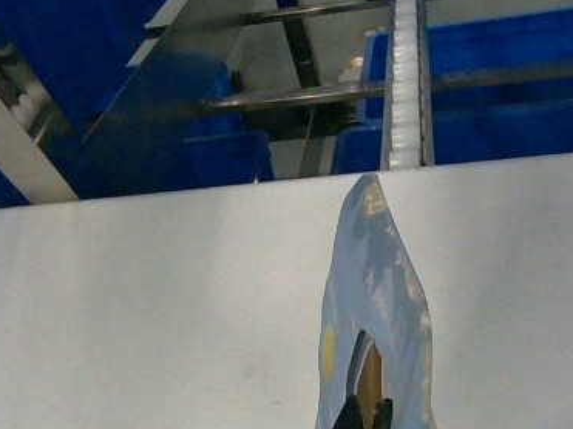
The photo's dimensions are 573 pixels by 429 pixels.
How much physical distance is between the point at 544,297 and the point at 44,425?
0.255 m

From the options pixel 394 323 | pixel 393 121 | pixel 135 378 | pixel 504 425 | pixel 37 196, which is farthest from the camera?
pixel 393 121

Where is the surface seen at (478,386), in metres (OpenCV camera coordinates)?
(0.084, 0.076, 0.262)

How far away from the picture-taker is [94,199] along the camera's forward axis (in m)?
0.402

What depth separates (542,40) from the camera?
107.2 cm

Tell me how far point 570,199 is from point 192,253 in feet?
0.676

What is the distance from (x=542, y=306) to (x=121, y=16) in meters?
0.568

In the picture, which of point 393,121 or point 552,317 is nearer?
point 552,317

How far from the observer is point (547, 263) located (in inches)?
11.47

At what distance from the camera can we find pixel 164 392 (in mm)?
302

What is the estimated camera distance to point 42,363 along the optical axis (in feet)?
1.092

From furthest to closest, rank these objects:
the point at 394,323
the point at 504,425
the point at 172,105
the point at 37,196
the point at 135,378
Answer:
1. the point at 172,105
2. the point at 37,196
3. the point at 135,378
4. the point at 504,425
5. the point at 394,323

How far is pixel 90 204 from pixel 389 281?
1.091 ft

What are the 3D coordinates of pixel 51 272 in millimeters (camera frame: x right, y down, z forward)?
(-141, 35, 374)

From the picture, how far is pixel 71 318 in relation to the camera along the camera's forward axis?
347mm

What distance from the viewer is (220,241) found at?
355 mm

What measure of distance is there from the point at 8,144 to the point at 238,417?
0.220 m

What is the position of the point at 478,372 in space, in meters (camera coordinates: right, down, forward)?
(0.085, 0.071, 0.266)

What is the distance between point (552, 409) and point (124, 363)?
209 mm

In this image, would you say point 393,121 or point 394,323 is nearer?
point 394,323

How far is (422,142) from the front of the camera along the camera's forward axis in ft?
1.555

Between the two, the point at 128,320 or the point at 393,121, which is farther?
the point at 393,121

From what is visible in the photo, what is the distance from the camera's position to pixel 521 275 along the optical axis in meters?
0.291
